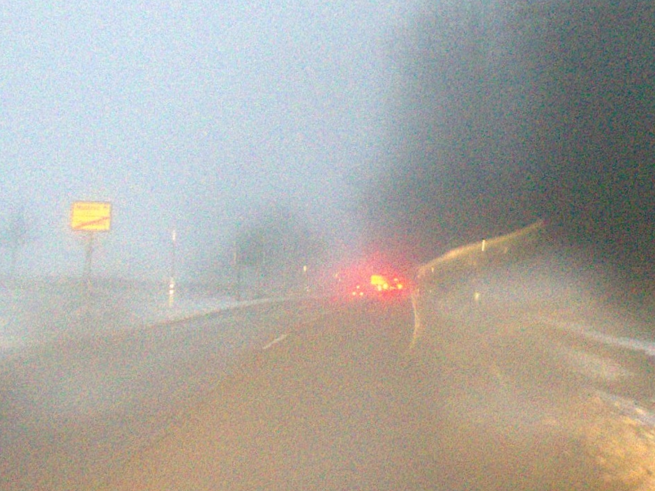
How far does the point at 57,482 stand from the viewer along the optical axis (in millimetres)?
7543

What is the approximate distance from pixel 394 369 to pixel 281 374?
1580 millimetres

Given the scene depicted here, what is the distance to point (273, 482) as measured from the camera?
25.3 ft

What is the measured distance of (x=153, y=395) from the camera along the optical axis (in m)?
12.2

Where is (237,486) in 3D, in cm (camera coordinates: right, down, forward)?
(-60, 153, 750)

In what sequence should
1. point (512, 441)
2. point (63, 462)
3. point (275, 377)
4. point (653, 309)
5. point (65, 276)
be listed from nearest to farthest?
point (63, 462) → point (512, 441) → point (275, 377) → point (653, 309) → point (65, 276)

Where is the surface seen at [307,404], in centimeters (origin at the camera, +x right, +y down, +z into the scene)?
(-21, 156, 1159)

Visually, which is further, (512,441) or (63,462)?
(512,441)

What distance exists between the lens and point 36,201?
84.6 ft

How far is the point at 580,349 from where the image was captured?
61.8ft

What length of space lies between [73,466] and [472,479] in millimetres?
2826

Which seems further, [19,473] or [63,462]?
[63,462]

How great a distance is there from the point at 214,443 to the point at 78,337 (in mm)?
11370

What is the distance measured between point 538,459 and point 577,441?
153cm

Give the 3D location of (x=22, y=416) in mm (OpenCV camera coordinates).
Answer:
(-2845, 1519, 10541)

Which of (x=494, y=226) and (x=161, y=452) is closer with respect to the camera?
(x=161, y=452)

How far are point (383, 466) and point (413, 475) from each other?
0.55 meters

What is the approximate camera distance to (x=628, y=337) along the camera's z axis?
2499 cm

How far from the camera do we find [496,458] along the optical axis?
8519 mm

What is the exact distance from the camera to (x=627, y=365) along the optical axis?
16401mm

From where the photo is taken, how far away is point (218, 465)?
26.9 ft

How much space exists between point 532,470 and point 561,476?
0.22 metres

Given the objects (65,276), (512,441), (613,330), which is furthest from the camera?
(613,330)
